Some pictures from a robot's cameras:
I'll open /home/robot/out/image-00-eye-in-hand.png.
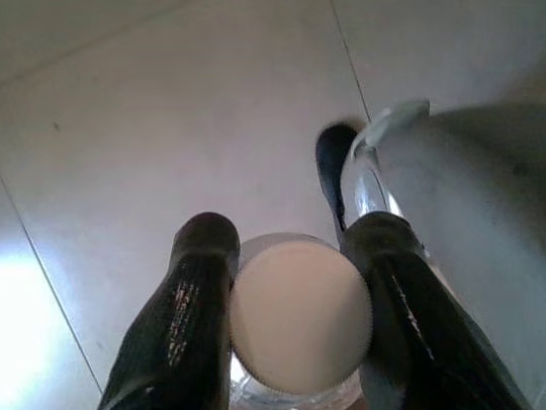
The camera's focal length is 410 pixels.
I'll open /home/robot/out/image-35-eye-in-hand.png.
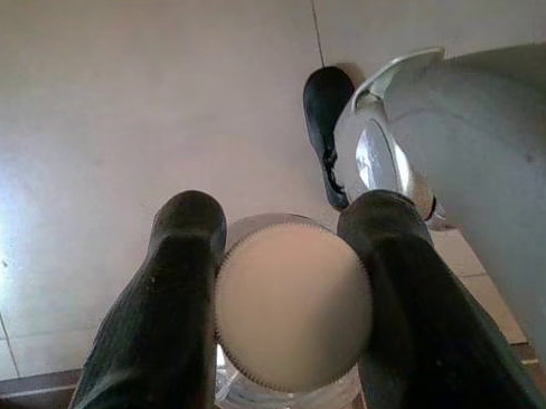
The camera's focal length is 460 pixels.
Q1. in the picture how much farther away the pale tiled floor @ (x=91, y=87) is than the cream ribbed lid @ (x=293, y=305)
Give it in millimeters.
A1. 520 mm more distance.

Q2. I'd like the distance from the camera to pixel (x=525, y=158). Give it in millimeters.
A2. It's roughly 131 mm from the lens.

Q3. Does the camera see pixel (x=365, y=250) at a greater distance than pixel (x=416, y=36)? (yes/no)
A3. No

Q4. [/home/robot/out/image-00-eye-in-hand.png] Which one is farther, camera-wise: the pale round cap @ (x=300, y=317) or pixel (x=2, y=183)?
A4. Pixel (x=2, y=183) is more distant.

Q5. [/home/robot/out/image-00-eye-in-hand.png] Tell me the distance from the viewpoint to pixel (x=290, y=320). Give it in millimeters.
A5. 77 mm.

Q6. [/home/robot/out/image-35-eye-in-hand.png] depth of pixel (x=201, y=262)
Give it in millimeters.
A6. Pixel (x=201, y=262) sits about 73 mm away.

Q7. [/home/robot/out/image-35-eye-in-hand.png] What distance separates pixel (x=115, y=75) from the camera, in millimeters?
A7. The depth is 591 mm.

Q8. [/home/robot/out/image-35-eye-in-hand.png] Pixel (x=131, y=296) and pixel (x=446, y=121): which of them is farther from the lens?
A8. Pixel (x=446, y=121).

